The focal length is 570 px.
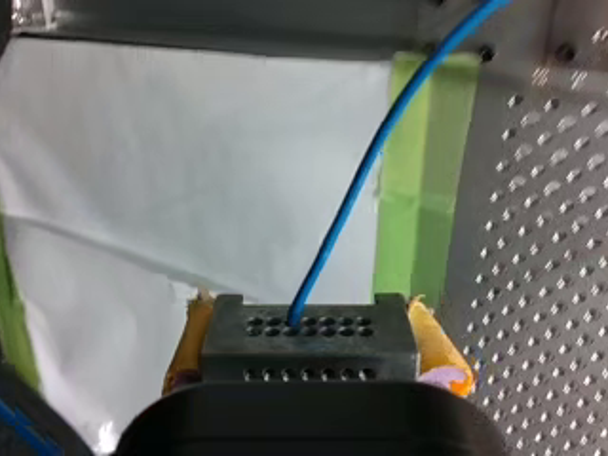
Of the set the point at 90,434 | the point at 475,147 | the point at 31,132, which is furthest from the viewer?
the point at 90,434

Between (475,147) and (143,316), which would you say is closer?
(475,147)

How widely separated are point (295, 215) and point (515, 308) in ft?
0.543

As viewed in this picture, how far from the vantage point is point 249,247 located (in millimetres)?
451

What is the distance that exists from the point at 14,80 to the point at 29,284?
0.206 m

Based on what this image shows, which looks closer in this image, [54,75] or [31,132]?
[54,75]

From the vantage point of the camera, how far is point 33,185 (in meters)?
0.518

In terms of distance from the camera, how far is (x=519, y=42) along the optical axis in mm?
324

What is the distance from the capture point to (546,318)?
0.380m

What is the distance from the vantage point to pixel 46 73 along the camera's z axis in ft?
1.516

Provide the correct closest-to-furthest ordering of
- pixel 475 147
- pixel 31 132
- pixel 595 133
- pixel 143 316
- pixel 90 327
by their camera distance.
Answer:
pixel 595 133 < pixel 475 147 < pixel 31 132 < pixel 143 316 < pixel 90 327

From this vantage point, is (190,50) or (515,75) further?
(190,50)

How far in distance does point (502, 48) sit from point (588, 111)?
0.195 ft

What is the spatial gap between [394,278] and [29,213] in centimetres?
34.8

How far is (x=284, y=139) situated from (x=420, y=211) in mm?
107

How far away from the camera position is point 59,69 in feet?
1.496

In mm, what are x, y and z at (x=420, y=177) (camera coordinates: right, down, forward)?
(76, -33, 375)

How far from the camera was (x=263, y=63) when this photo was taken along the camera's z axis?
38.7 cm

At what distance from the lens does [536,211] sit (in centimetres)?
35.6

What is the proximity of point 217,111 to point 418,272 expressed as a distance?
18.4cm

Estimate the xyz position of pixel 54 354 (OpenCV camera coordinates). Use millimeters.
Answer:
(-269, 136, 612)

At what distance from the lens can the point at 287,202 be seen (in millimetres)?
420

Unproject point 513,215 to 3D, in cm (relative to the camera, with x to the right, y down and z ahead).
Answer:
(13.3, -0.8, 36.4)
